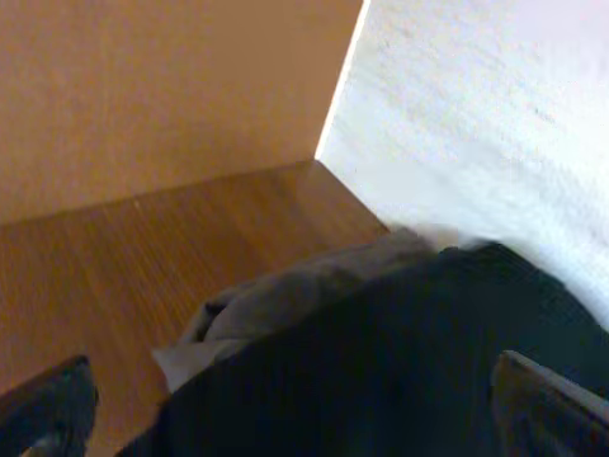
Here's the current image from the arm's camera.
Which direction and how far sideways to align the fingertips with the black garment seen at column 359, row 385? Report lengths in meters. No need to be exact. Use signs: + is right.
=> 0.03
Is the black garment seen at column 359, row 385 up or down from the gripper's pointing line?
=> down
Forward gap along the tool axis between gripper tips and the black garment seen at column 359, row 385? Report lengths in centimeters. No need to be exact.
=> 8
